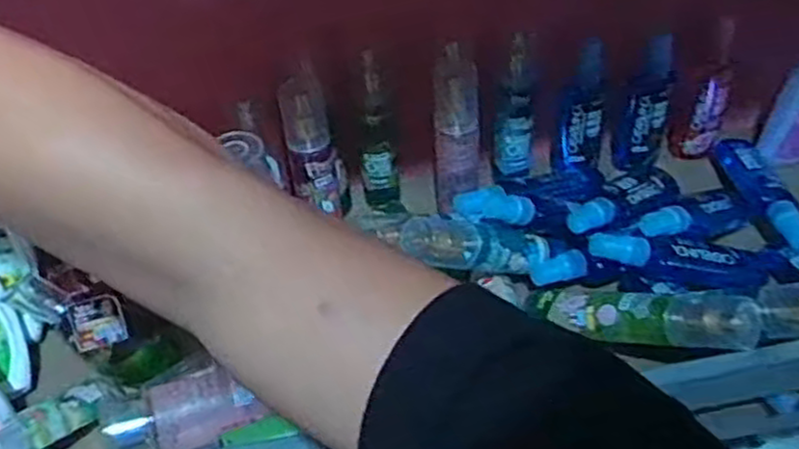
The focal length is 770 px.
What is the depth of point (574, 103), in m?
0.672
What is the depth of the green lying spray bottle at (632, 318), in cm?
54.2
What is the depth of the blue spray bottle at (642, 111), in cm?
69.9
